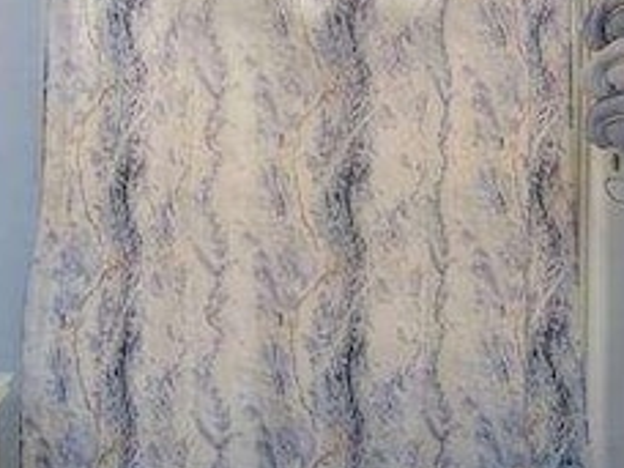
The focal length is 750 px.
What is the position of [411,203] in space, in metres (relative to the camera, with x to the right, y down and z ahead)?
(0.25, -0.09, 1.91)

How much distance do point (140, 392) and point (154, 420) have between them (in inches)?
3.1

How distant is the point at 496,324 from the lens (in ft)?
6.55

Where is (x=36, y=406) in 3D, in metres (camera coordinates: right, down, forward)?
(-0.65, 0.40, 1.81)

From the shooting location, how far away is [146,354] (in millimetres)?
1883

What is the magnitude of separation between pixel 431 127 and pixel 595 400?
955mm

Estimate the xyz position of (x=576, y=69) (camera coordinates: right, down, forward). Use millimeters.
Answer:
(708, -451, 2005)

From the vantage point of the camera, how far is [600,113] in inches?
70.2

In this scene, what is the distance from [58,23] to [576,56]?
1344 millimetres

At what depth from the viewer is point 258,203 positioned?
6.06 ft

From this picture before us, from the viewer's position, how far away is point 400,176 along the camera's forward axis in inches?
74.4

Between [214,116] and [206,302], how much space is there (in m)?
0.46

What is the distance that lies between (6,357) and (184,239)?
55 cm

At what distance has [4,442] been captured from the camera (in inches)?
76.2

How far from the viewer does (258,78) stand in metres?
1.80

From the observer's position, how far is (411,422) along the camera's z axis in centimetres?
199

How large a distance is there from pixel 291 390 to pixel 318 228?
0.41m

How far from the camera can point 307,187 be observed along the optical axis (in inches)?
72.4
